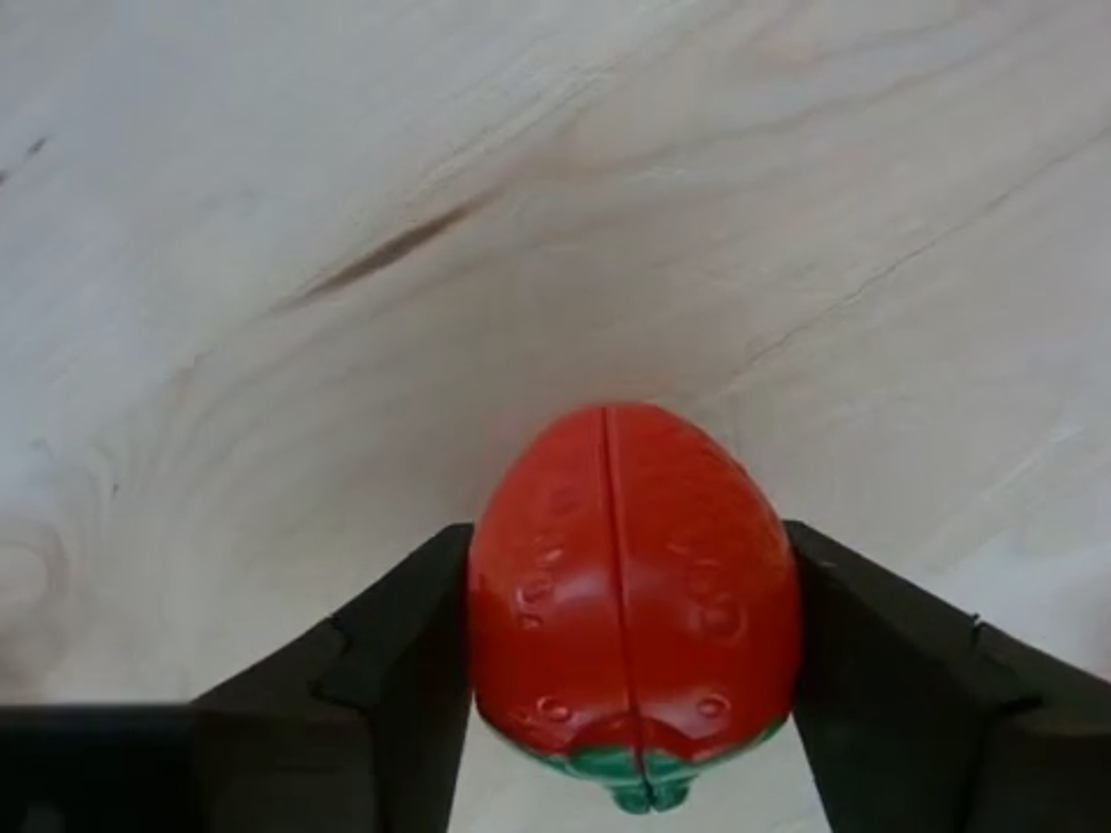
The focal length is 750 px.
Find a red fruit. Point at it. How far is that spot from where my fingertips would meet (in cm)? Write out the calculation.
Where the fingertips would meet: at (604, 554), depth ≈ 11.0 cm
Red fruit: at (633, 607), depth ≈ 7.6 cm
Ahead = object depth − fingertip depth = 7.6 − 11.0 = -3.4 cm
Right of the fingertips ≈ 0.0 cm
Down from the fingertips ≈ 0.0 cm
Distance = √(ahead² + right² + down²) = √((-3.4)² + 0.0² + 0.0²) = 3.4 cm
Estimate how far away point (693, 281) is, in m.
0.109
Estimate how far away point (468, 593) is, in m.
0.086
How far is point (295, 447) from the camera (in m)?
0.112
